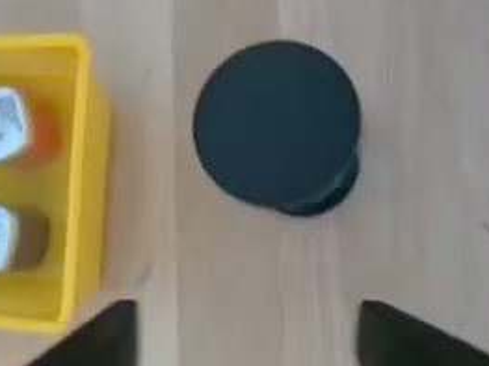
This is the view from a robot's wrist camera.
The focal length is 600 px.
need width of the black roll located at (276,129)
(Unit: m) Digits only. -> 0.043
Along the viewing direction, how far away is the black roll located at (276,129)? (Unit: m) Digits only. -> 0.153
